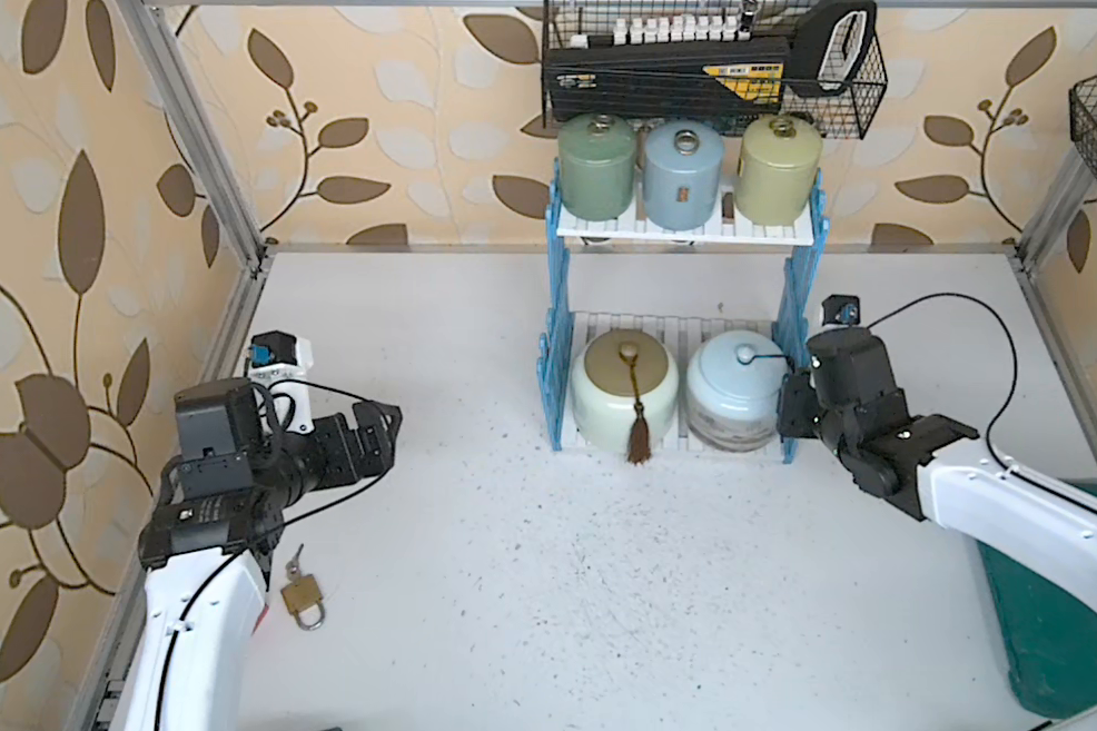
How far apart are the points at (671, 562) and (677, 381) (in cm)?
20.5
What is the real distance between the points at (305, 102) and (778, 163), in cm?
63.2
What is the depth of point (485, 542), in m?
0.94
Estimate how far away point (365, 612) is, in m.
0.89
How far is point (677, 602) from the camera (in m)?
0.89
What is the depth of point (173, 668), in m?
0.47
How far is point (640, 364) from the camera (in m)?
0.94
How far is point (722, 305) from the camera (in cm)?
116.1
